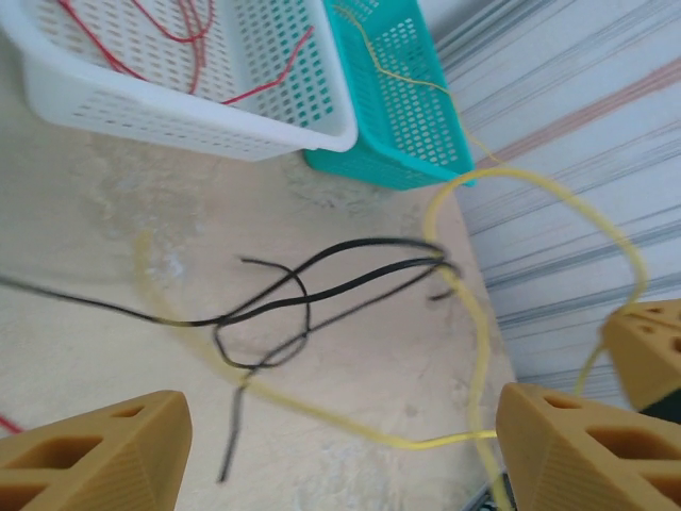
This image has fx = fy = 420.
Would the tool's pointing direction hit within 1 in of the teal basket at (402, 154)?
No

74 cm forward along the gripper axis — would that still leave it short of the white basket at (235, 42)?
No

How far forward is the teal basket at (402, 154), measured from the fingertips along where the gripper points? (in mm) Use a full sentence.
In the pointing direction, the distance still to close between the jaws and the teal basket at (402, 154) is 362 mm.

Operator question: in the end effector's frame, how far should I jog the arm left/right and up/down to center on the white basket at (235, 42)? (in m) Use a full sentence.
The alignment correction needed for the white basket at (235, 42) in the end effector's frame is 0.112 m left and 0.081 m up.

